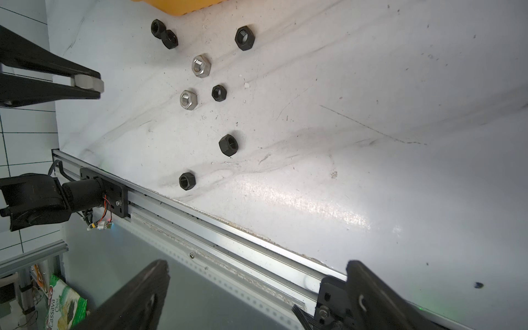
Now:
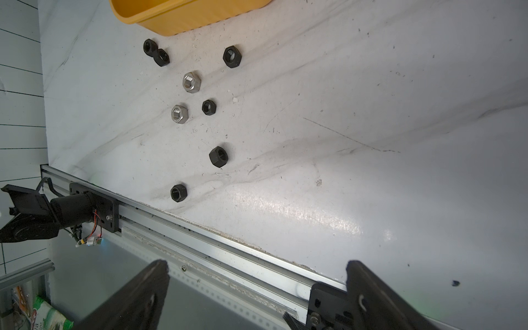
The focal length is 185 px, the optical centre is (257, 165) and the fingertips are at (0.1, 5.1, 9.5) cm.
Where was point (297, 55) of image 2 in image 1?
[316, 36]
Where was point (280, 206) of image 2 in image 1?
[292, 198]
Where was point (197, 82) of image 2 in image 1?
[206, 65]
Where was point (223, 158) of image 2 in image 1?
[233, 147]
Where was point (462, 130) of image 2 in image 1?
[500, 122]
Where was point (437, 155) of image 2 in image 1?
[469, 148]
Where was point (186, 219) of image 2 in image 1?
[195, 207]
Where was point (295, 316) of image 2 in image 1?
[303, 307]
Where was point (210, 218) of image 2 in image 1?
[219, 207]
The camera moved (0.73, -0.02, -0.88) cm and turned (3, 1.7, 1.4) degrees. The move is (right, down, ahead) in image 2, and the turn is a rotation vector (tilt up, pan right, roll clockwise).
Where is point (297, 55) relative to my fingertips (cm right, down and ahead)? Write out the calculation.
Match in image 1: (316, 36)
Lens distortion: small
Without the rotation = (316, 36) rotated by (-3, -1.7, -1.4) degrees = (305, 50)
Disparity in x = 305 - 297 = 8 px, too small to triangulate
Estimated depth ≈ 20.7 cm
Right of the camera ≈ 4.5 cm
Down from the camera ≈ -11.5 cm
From the fingertips = (right, down, depth) - fingertips = (4.5, -11.5, 20.7) - (0.1, 5.1, 9.5) = (4.4, -16.6, 11.2) cm
Between the fingers? no
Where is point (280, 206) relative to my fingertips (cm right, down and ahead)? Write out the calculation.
Match in image 1: (292, 198)
Lens distortion: small
Without the rotation = (292, 198) rotated by (-3, -1.7, -1.4) degrees = (288, 207)
Disparity in x = 288 - 280 = 8 px, too small to triangulate
Estimated depth ≈ 23.4 cm
Right of the camera ≈ 3.0 cm
Down from the camera ≈ 4.9 cm
From the fingertips = (right, down, depth) - fingertips = (3.0, 4.9, 23.4) - (0.1, 5.1, 9.5) = (2.9, -0.2, 13.9) cm
Between the fingers? no
